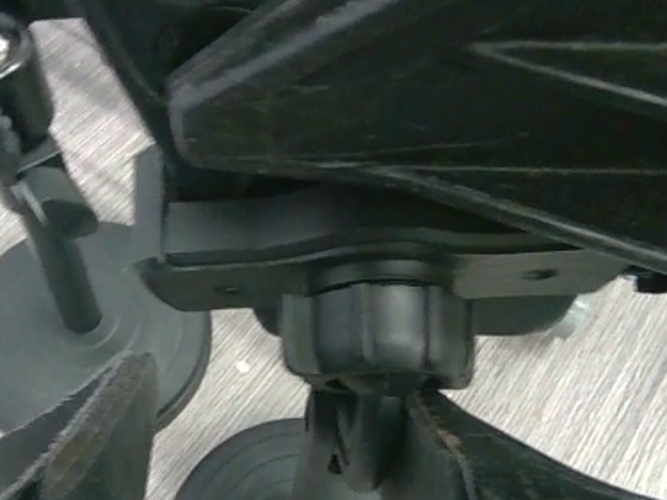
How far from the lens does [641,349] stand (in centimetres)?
35.2

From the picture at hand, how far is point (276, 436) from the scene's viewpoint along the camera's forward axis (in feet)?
0.977

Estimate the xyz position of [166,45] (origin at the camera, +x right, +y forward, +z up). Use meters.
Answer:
(-0.019, 0.080, 0.023)

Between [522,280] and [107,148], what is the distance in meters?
0.301

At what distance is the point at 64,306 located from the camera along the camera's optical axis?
0.897 ft

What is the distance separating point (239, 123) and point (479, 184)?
2.8 cm

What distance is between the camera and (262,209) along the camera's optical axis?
10.2cm

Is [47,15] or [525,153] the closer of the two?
[525,153]

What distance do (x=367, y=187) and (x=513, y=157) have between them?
2.5 centimetres

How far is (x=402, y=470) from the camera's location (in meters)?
0.110

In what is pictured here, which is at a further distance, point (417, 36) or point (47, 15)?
point (47, 15)

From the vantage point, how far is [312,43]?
68mm

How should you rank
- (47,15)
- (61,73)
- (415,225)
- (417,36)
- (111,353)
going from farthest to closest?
(61,73), (111,353), (47,15), (415,225), (417,36)

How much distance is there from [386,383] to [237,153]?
4.4 cm

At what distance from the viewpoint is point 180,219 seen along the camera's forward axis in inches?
4.16

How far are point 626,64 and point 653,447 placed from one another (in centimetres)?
30.8

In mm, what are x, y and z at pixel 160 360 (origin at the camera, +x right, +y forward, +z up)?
(-75, 295, -48)

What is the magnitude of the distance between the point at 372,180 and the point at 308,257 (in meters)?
0.021

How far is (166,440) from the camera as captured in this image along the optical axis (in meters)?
0.294

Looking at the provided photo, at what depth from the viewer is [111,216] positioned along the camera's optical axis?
0.345 m

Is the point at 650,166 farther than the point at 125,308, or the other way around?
the point at 125,308

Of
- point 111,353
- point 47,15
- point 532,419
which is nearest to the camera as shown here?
point 47,15

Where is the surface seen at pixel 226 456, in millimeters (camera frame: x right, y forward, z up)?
(-45, 289, -87)
